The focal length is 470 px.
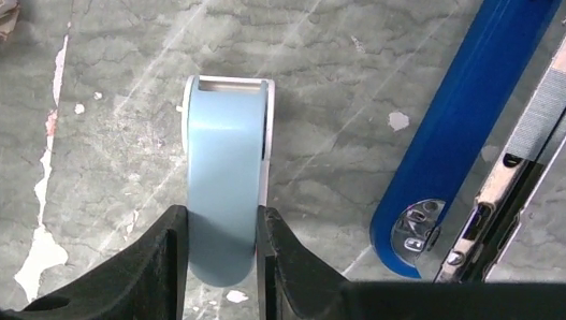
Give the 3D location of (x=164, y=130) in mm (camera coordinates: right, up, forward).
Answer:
(-43, 11, 164)

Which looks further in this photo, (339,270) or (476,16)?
(339,270)

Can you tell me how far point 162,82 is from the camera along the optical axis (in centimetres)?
15.8

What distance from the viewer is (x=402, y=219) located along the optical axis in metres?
0.169

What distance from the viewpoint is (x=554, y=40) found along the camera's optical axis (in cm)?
13.1

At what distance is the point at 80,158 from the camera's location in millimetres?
167

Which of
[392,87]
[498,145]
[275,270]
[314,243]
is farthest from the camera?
[314,243]

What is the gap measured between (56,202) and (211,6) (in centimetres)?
9.6

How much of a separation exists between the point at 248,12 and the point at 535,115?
0.292ft

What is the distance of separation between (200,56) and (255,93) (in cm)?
3.0

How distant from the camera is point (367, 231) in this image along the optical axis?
0.181 m

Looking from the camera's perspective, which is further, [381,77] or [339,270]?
[339,270]

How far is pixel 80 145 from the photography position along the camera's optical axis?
0.542ft

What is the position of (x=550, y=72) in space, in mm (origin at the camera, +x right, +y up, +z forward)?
(70, 23, 129)

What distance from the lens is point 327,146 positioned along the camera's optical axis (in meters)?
0.168

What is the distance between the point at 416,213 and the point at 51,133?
13.4cm

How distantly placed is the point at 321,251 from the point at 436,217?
4.5 centimetres

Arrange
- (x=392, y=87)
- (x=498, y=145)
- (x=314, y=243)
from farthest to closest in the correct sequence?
(x=314, y=243)
(x=392, y=87)
(x=498, y=145)

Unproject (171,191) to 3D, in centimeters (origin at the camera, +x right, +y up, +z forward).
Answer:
(-4.2, -1.2, 17.3)

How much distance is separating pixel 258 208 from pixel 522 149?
2.99 inches

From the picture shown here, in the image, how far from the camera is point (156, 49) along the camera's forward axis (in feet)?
0.503

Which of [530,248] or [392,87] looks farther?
[530,248]

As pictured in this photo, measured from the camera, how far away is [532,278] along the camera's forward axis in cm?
19.6
